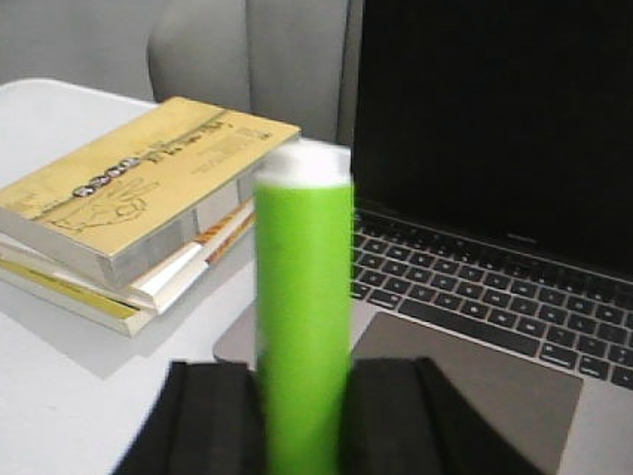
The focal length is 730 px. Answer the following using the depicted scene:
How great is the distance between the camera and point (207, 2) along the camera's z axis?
954mm

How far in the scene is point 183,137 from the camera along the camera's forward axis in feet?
1.998

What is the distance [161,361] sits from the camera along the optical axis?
0.490 m

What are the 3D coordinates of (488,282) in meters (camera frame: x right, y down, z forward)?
(0.124, 0.033, 0.537)

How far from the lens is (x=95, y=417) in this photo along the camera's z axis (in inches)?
17.79

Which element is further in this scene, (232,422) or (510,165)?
(510,165)

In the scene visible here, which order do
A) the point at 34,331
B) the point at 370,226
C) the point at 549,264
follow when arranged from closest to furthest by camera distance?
the point at 34,331, the point at 549,264, the point at 370,226

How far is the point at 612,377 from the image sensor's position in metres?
0.462

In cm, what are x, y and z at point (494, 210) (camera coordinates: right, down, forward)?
(13.8, -2.2, 57.5)

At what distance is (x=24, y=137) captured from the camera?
2.477ft

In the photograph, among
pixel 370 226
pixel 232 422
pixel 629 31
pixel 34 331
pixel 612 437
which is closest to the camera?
pixel 232 422

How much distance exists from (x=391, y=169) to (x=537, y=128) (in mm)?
121

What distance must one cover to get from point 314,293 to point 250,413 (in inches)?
0.74

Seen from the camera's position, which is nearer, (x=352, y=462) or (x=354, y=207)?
(x=352, y=462)

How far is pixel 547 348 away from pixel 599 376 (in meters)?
0.035

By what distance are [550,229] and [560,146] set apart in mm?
66

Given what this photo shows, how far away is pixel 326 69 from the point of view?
3.295 ft

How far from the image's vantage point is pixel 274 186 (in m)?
0.098

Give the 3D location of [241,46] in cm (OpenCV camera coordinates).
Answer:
(-10.3, -26.1, 99.3)

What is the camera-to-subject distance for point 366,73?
0.576 m

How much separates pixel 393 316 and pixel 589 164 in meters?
0.177

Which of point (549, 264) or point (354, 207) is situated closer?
point (549, 264)

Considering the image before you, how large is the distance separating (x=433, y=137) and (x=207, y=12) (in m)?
0.500
